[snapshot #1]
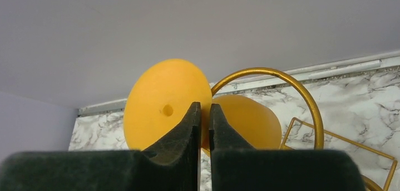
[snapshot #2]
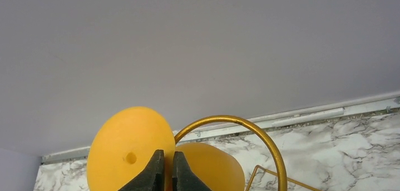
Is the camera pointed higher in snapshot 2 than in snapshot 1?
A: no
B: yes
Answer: B
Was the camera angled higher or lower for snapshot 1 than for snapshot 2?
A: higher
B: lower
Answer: B
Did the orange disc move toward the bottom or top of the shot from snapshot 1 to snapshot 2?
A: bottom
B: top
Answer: A
